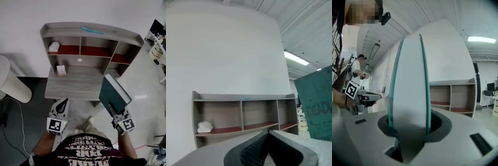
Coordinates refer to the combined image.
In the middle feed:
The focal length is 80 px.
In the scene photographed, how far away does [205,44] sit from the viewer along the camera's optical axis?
0.711 m

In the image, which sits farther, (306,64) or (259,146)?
(306,64)

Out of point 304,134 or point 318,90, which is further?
point 304,134

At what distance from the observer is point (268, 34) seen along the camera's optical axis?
106.3 centimetres

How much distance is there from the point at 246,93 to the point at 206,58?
18.79 inches

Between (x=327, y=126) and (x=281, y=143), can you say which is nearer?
(x=281, y=143)

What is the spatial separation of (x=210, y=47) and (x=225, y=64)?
23.7 centimetres

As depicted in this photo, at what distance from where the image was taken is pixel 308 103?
0.658 feet

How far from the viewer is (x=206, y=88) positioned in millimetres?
608

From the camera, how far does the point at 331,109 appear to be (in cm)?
14.1

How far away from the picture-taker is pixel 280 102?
0.776 meters

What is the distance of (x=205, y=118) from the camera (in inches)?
21.11

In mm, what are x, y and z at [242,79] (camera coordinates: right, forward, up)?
(-61, 723, 29)

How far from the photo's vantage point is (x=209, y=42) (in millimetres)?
729

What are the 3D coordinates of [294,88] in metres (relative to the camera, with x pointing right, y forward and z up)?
(2.807, 4.290, -0.306)

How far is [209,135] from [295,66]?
3.754 m

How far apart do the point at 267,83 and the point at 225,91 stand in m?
0.432

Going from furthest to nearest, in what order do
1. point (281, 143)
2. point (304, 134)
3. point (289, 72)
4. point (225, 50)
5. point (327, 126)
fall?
point (289, 72)
point (304, 134)
point (225, 50)
point (327, 126)
point (281, 143)

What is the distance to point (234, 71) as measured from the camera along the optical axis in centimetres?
72.4

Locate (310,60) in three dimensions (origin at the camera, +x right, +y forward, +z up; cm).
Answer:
(254.2, 261.6, 103.9)

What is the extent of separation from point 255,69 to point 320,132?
2.415ft

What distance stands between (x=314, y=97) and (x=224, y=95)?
0.595 meters

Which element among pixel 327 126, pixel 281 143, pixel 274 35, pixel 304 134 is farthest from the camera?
pixel 304 134
